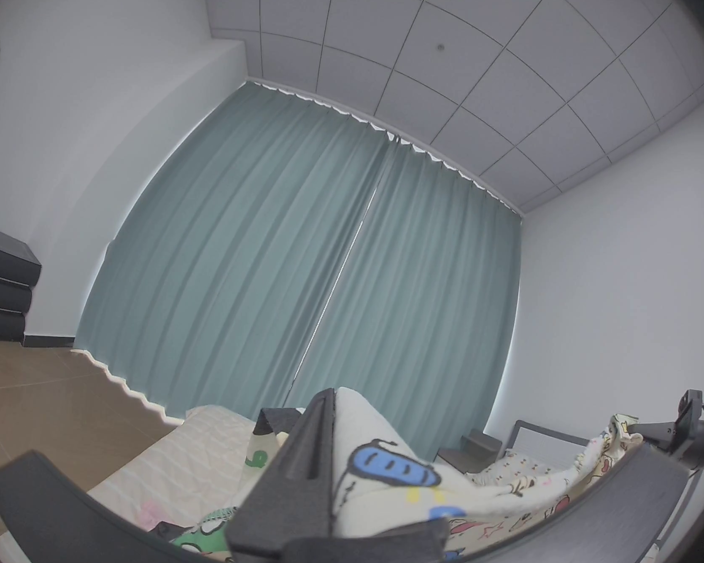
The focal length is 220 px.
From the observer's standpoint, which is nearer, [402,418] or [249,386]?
[249,386]

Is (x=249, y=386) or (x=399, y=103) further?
(x=399, y=103)

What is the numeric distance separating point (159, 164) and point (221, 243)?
0.926 metres

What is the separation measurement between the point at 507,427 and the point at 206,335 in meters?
2.304

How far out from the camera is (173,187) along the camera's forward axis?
4.162ft

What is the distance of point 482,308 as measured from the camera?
5.627 feet

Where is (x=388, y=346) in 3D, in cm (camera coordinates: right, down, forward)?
(25.2, 44.9, 146.9)

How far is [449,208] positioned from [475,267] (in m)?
0.566

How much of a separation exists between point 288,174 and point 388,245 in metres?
0.934

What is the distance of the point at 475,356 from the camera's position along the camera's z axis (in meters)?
1.626

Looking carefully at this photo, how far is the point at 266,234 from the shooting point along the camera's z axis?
1407 mm

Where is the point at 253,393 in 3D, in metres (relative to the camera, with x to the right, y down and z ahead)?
(-0.613, 0.715, 1.206)

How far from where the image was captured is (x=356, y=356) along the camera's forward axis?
55.27 inches

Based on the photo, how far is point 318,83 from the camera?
1.553m

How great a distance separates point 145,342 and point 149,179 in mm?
1242

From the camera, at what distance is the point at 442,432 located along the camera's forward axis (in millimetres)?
1460

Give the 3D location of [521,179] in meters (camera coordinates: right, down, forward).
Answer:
(1.672, -0.983, 1.710)

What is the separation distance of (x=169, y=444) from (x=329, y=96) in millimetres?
2638

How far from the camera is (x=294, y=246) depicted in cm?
143.5

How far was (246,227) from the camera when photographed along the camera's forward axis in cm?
138.3

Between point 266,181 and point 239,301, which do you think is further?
point 266,181
